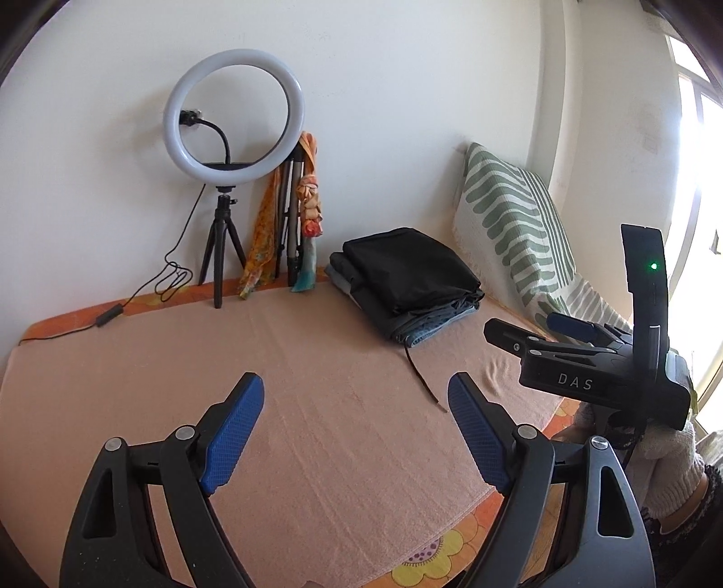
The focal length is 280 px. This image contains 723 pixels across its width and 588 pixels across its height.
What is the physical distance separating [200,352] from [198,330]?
0.058 m

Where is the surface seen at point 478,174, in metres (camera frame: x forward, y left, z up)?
(0.708, -0.370, 0.370)

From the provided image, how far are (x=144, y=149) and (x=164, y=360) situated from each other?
0.382 meters

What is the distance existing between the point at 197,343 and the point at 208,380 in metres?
0.087

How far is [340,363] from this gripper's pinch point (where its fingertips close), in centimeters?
28.4

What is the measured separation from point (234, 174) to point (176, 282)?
0.896 feet

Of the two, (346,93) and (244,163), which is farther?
(346,93)

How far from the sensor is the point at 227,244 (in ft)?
1.750

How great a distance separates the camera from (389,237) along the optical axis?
1.997ft

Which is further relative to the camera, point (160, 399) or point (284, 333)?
point (284, 333)

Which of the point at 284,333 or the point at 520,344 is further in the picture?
the point at 284,333

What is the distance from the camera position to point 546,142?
852 millimetres

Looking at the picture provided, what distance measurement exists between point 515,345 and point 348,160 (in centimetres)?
56.9

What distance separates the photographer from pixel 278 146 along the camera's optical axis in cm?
42.6

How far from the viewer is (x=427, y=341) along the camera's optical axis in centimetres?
48.2

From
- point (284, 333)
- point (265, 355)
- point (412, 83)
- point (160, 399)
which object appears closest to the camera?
point (160, 399)

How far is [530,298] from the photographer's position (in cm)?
64.0

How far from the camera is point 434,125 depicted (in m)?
0.644

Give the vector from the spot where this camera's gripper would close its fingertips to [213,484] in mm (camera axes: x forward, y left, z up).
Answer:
(-74, 40, -18)

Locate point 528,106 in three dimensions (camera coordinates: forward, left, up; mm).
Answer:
(781, -733, 809)

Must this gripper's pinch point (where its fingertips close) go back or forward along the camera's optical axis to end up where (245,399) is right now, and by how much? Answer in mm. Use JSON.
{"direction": "back", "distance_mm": 39}

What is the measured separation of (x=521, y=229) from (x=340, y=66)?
0.631 m

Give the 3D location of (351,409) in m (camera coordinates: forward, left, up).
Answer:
(0.333, 0.005, -0.142)

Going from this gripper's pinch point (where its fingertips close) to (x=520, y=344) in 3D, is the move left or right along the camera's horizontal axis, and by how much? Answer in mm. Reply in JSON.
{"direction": "right", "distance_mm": 108}

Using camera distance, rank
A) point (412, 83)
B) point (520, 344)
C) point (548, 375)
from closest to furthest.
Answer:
point (548, 375) → point (520, 344) → point (412, 83)

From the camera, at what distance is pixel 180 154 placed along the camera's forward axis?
0.336 meters

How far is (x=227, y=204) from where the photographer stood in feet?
1.479
